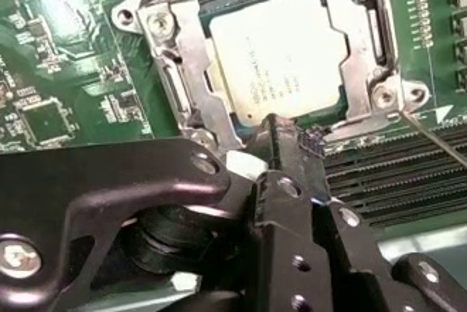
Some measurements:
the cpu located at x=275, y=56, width 0.043 metres
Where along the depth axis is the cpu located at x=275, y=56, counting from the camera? 0.194 metres
